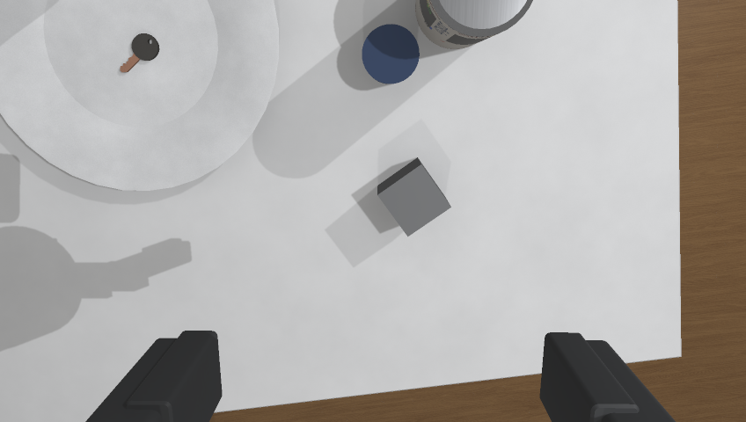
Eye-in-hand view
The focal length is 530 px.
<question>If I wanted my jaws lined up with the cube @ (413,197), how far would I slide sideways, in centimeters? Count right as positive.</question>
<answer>2.6</answer>
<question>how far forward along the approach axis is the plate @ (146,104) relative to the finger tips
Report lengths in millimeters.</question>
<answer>338</answer>
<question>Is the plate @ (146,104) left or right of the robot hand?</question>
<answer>left</answer>
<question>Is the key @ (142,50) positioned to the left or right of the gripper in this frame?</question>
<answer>left</answer>
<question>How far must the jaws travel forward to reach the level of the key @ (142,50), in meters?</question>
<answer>0.334</answer>
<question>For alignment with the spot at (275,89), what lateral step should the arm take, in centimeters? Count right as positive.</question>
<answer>-8.9</answer>
